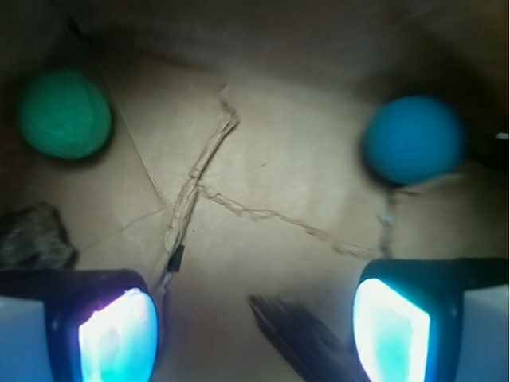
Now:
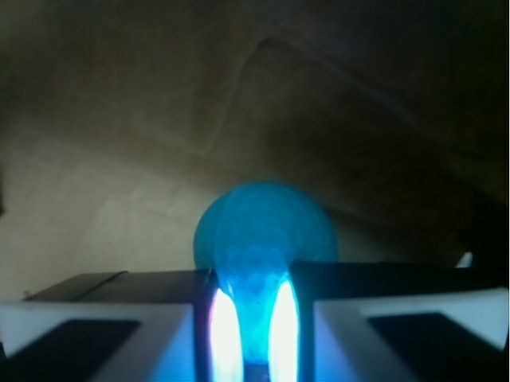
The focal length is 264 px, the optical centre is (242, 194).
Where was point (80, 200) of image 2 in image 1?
[284, 111]
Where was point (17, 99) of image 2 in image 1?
[231, 50]
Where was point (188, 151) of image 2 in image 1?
[346, 77]
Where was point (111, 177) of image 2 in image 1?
[300, 97]
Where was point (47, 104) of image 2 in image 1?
[255, 53]
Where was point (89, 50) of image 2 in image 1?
[294, 18]
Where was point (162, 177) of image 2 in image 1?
[330, 95]
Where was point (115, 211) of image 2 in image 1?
[306, 116]
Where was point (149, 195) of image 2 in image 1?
[323, 105]
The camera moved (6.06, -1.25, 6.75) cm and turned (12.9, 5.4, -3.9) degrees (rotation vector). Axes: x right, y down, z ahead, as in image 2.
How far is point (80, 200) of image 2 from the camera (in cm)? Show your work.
In image 1: (284, 111)
Lens distortion: too large to triangulate
Depth ≈ 7.8 cm
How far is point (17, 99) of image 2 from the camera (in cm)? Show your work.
In image 1: (231, 50)
Lens distortion: too large to triangulate
Depth ≈ 8.1 cm
